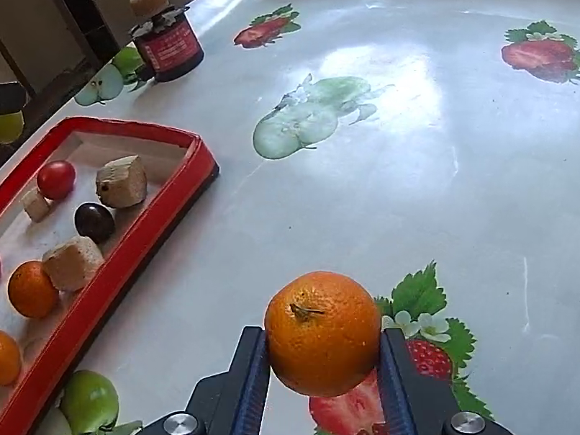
Operator: Which side of centre, right or left, is the only one the small beige cube at (121, 183) is present in?
Robot: left
Operator: To move the view from the orange at (322, 323) over to the small beige cube at (121, 183), should the camera pan right or left?
Robot: left
Operator: Assuming identical actual sizes, which would cover fewer pixels: the orange at (322, 323) or the small beige cube at (121, 183)?
Robot: the small beige cube
